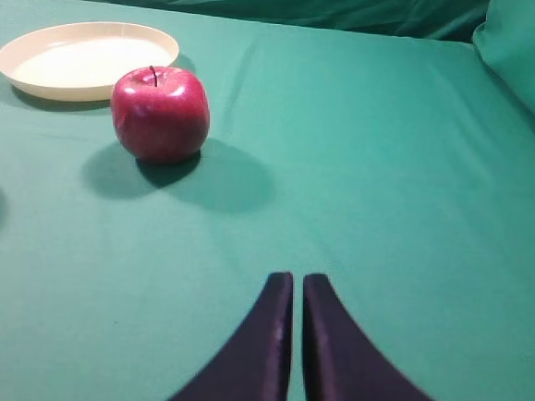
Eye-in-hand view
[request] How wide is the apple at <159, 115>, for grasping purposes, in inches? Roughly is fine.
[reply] 3 in
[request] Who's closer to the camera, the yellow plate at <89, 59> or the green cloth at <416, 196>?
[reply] the green cloth
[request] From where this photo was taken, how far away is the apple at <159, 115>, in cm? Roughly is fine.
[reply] 34 cm
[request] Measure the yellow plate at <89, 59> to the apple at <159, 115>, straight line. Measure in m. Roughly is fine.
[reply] 0.25 m
